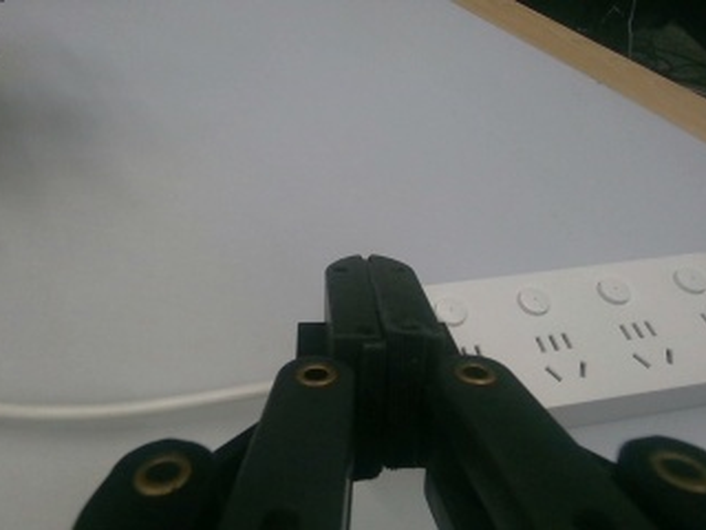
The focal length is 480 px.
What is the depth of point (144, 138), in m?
0.340
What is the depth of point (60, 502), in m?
0.197
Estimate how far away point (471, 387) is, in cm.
6.7
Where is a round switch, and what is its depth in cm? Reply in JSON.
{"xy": [614, 290], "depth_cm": 22.8}
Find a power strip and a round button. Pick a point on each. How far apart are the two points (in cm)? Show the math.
Power strip: at (636, 336), depth ≈ 21.4 cm
Round button: at (532, 299), depth ≈ 22.4 cm
Gap across the image ≈ 4.5 cm
Depth gap = 22.4 - 21.4 = 1.0 cm
Total distance = √(gap across the image² + depth gap²) = √(4.5² + 1.0²) = 4.6 cm
